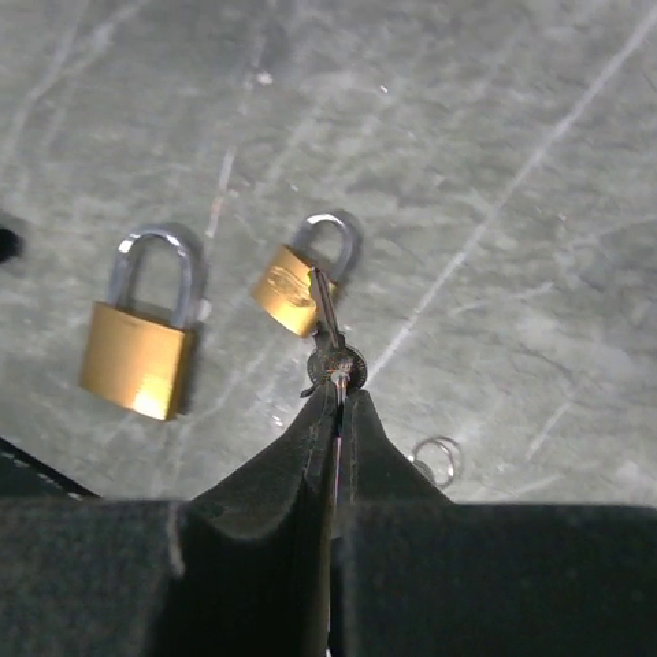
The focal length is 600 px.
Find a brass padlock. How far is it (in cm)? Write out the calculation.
Location: (138, 348)
Opposite edges: (127, 407), (163, 224)
Span in the image = sqrt((163 - 127)**2 + (407 - 224)**2) = 187 px
Actual span ~ 10.1 cm
Depth = focal length * actual span / span in the image = 600 * 10.1 / 187 = 32.4 cm
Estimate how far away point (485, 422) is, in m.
0.261
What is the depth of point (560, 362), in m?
0.249
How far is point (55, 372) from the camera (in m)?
0.367
